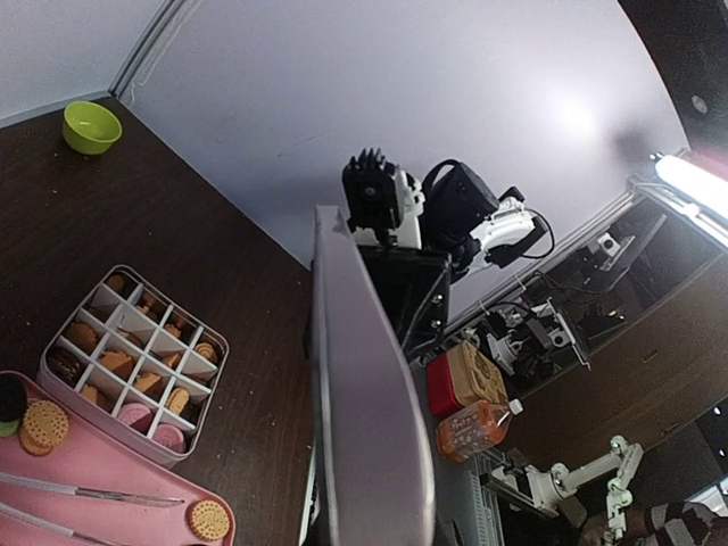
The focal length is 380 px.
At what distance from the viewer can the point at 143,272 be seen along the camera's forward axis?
486 mm

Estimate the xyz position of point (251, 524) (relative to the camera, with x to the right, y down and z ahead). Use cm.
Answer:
(-14.6, 28.7, 38.2)

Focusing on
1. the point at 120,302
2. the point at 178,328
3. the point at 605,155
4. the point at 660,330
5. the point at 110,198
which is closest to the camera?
the point at 120,302

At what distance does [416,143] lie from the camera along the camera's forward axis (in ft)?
2.468

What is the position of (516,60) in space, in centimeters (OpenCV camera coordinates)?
(28.8, -45.0, 64.6)

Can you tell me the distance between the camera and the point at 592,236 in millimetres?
818

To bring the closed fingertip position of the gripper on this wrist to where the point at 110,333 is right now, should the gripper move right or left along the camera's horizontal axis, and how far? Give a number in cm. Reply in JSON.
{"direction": "left", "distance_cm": 28.3}

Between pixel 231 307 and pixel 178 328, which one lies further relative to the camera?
pixel 231 307

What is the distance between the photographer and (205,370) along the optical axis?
42.7cm

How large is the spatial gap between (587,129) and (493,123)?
221 millimetres

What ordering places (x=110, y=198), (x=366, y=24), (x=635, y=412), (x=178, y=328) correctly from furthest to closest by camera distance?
(x=635, y=412) > (x=366, y=24) > (x=110, y=198) > (x=178, y=328)

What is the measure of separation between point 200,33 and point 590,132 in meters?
0.866

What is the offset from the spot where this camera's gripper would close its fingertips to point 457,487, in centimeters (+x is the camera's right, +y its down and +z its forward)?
(18.2, 38.8, 64.9)

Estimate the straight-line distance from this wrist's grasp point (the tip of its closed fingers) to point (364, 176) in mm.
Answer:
196

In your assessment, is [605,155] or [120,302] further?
[605,155]

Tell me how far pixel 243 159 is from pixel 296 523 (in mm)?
830

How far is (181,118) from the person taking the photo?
0.731m

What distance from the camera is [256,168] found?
0.791 meters

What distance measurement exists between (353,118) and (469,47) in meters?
0.278

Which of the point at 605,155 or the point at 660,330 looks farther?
the point at 660,330

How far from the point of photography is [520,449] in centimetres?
263.4

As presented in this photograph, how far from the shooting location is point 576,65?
634mm

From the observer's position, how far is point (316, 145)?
0.761m

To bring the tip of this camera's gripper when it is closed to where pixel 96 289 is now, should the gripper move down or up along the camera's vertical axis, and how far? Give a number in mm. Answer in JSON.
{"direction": "up", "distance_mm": 47}

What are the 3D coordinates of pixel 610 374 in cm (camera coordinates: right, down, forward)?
(176.4, 67.3, 243.9)

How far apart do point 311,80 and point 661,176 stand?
0.757 meters

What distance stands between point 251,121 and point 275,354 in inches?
19.24
